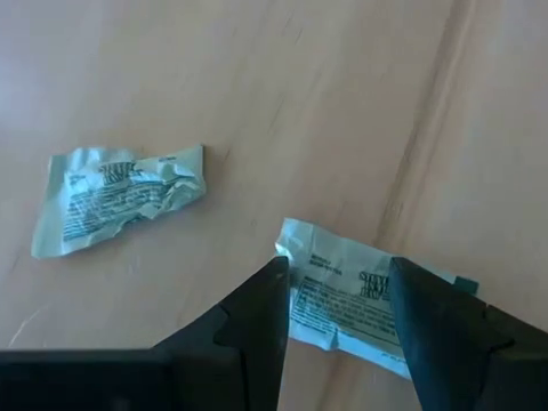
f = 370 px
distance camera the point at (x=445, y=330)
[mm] about 68 millimetres
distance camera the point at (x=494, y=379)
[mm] about 54 millimetres
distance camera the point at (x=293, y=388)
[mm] about 107 millimetres
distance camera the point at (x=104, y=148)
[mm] about 121 millimetres
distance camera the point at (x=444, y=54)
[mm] about 111 millimetres
